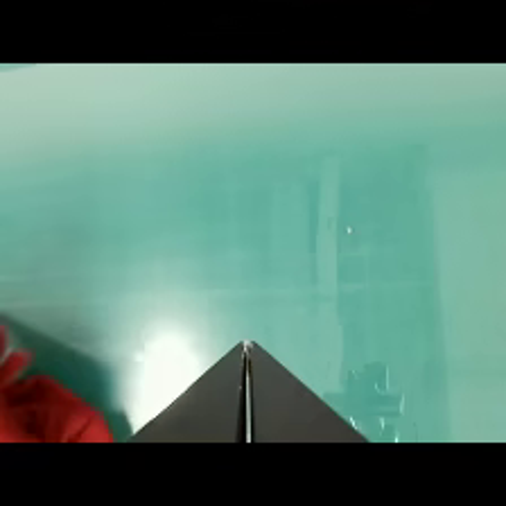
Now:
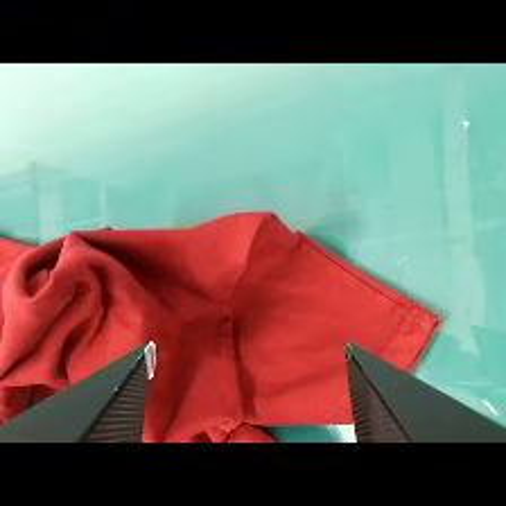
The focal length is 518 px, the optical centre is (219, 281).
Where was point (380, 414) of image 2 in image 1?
on the gripper
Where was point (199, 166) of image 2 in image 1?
[168, 237]
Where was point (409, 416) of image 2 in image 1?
on the gripper
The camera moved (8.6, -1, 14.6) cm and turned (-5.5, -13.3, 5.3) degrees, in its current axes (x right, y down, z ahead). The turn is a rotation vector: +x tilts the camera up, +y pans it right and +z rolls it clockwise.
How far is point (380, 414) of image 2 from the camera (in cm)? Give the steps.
Match in image 1: it moves with the camera, so can't triangulate
Depth ~ 13.5 cm
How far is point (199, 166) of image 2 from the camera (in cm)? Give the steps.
Match in image 1: (168, 237)
Lens distortion: small
Without the rotation = (168, 237) rotated by (5.5, 13.3, -5.3) degrees = (283, 185)
Shift in x = 283 - 199 = 84 px
Pixels from centre = 283 - 219 = 64 px
Depth = (focal length * move right - pixels from centre * move ahead) / shift = (518 * 8.6 - 64 * 14.6) / 84 = (4454.8 - 934.4) / 84 = 3520.4 / 84 = 41.9 cm
